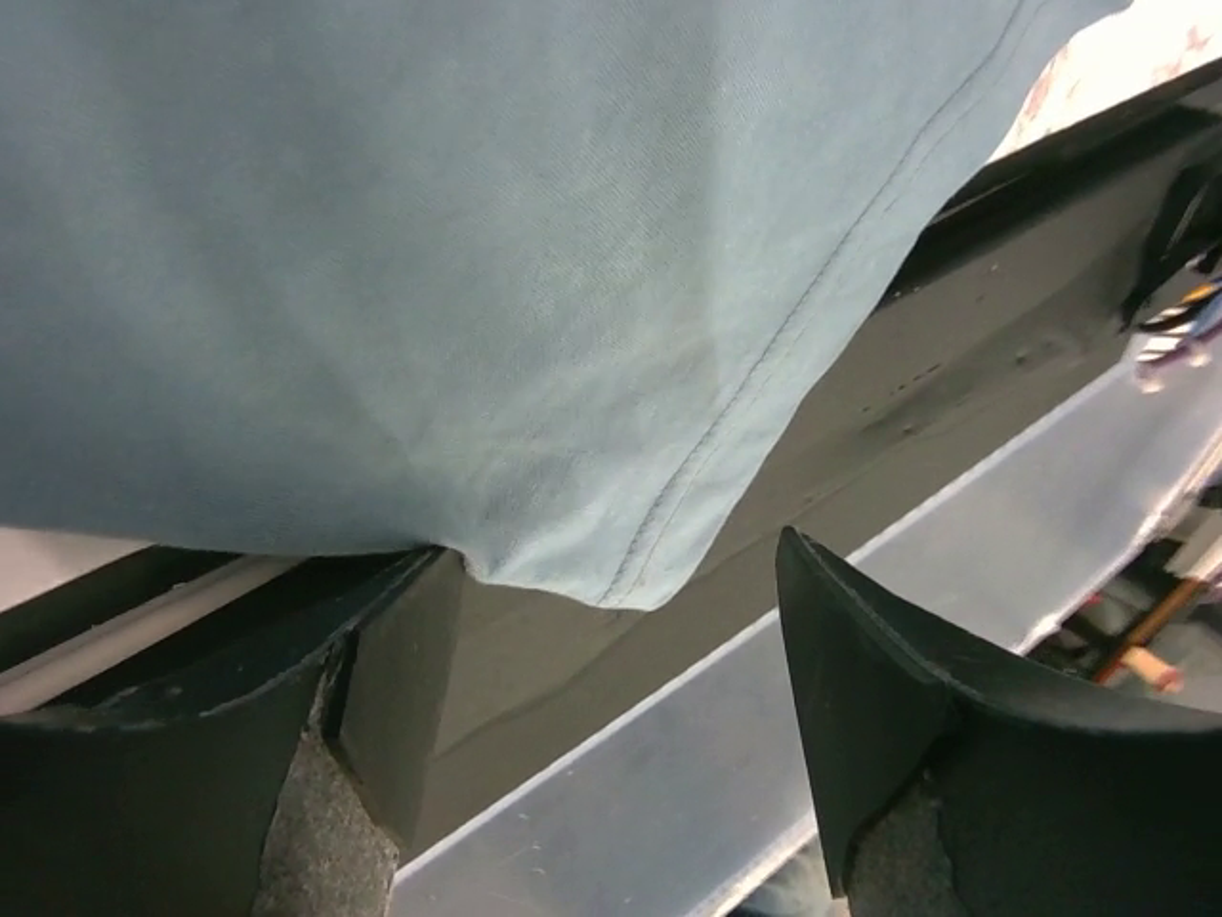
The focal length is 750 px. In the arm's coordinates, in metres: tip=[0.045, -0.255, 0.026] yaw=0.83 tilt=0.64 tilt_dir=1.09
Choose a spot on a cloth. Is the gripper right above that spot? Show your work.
Cloth: at (489, 281)
Going straight down, the gripper lands at: (567, 507)
Gap right in the image ≈ -0.010 m
Gap up in the image ≈ 0.055 m
Image right, in the arm's axes = (cos(yaw), sin(yaw)) = (cos(0.83), sin(0.83)) = (0.675, 0.738)
Image up, in the arm's axes = (-sin(yaw), cos(yaw)) = (-0.738, 0.675)
Move = gap right × image right + gap up × image up = -0.010 × (0.675, 0.738) + 0.055 × (-0.738, 0.675) = (-0.047, 0.030) m
Target = tip + move = (0.045, -0.255) + (-0.047, 0.030) = (-0.002, -0.225) m
Length of the move = √((-0.047)² + 0.030²) = 0.056 m
Lined up (within 0.02 m)? 0.056 ≥ 0.02, so no
